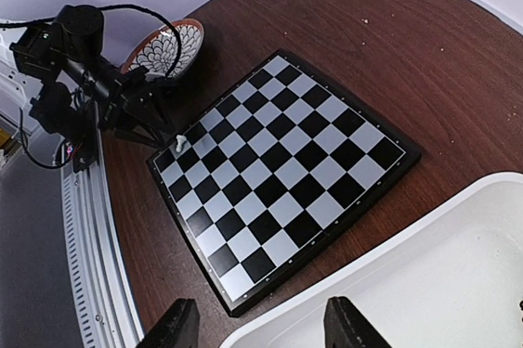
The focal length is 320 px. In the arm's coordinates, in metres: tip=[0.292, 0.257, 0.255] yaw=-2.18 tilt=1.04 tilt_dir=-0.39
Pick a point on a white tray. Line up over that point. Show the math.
White tray: at (440, 290)
Where the gripper would land: (344, 320)
Gap right in the image ~ 0.103 m
Gap up in the image ~ 0.015 m
Image right, in the arm's axes = (cos(yaw), sin(yaw)) = (cos(-2.18), sin(-2.18)) = (-0.572, -0.820)
Image up, in the arm's axes = (-sin(yaw), cos(yaw)) = (0.820, -0.572)
Move = gap right * image right + gap up * image up = 0.103 * (-0.572, -0.820) + 0.015 * (0.820, -0.572) = (-0.047, -0.093) m
New position = tip + move = (0.292, 0.257) + (-0.047, -0.093) = (0.245, 0.164) m
Distance to move = sqrt((-0.047)**2 + (-0.093)**2) = 0.104 m
Lined up before the move (within 0.02 m)? 0.104 >= 0.02, so no
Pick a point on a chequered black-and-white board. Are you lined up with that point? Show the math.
Chequered black-and-white board: at (285, 161)
Where the gripper would land: (344, 320)
Gap right in the image ~ -0.048 m
Gap up in the image ~ 0.192 m
Image right, in the arm's axes = (cos(yaw), sin(yaw)) = (cos(-2.18), sin(-2.18)) = (-0.572, -0.820)
Image up, in the arm's axes = (-sin(yaw), cos(yaw)) = (0.820, -0.572)
Move = gap right * image right + gap up * image up = -0.048 * (-0.572, -0.820) + 0.192 * (0.820, -0.572) = (0.185, -0.070) m
New position = tip + move = (0.292, 0.257) + (0.185, -0.070) = (0.477, 0.187) m
Distance to move = sqrt(0.185**2 + (-0.070)**2) = 0.198 m
Lined up (within 0.02 m)? 0.198 >= 0.02, so no
